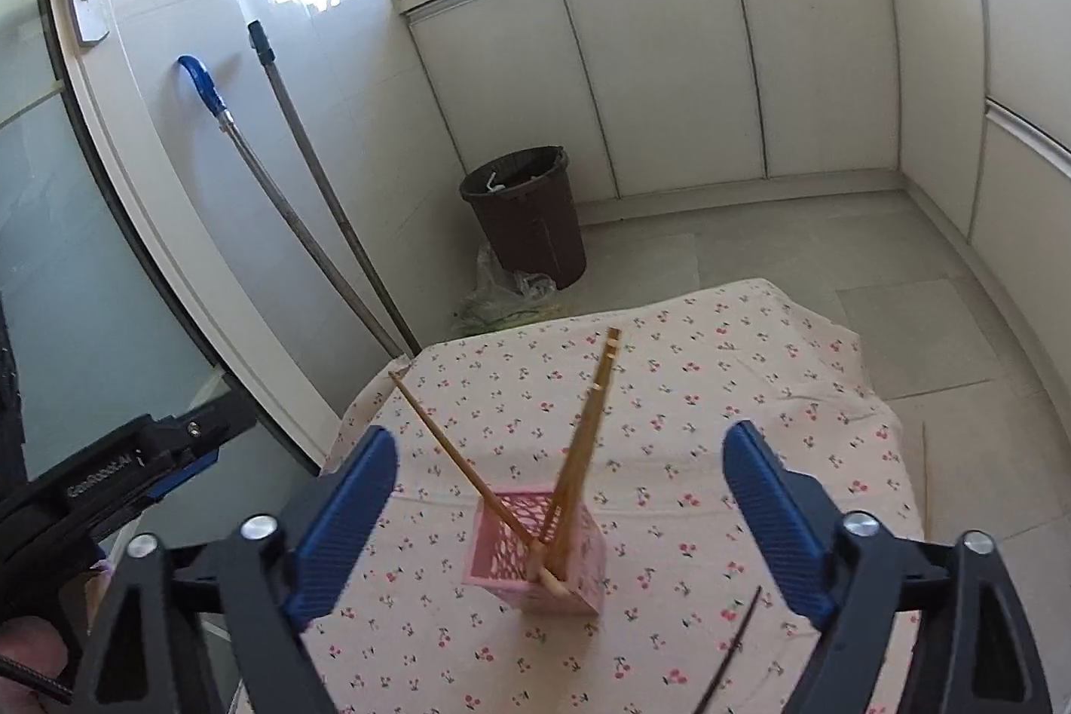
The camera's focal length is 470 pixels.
Question: Does the brown bin fit in 0.4 m of space side to side? (Y/N)
Answer: Y

Question: Of the two, the cloth at <441, 679> and the brown bin, which one is farther back?
Answer: the brown bin

Question: I want to know how far the pink basket at <495, 567> is from the camera.
Answer: 0.287 m

